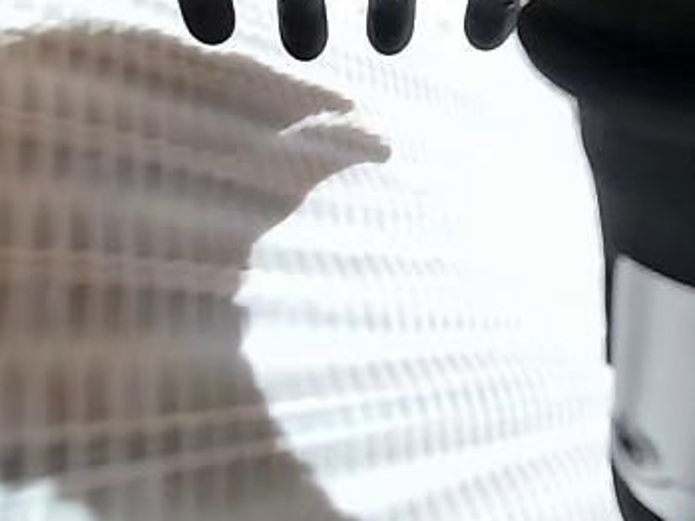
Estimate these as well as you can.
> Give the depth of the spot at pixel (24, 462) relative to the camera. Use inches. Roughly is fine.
~3 inches.
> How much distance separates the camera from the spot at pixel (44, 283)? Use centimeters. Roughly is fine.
~10 centimeters.
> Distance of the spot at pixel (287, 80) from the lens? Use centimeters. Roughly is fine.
~17 centimeters.
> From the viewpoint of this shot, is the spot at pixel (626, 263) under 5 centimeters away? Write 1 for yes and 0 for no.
0
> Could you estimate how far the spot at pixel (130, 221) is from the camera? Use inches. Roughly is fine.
~4 inches.
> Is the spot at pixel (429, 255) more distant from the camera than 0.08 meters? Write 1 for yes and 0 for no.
1
